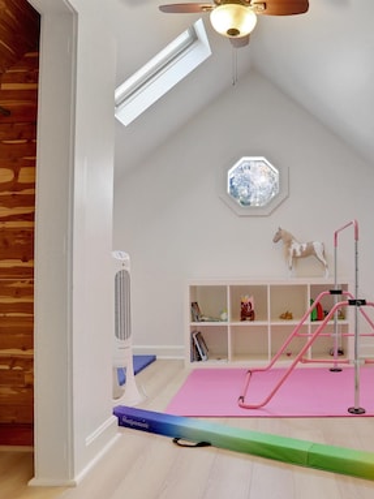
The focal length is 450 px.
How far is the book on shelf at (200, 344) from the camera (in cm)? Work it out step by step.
Edge pixels: (199, 331), (199, 361)
Actual size: about 29.3 cm
Apparent size = 361 - 331 = 30 px
Depth = focal length * actual size / apparent size = 450 * 29.3 / 30 = 439.5 cm
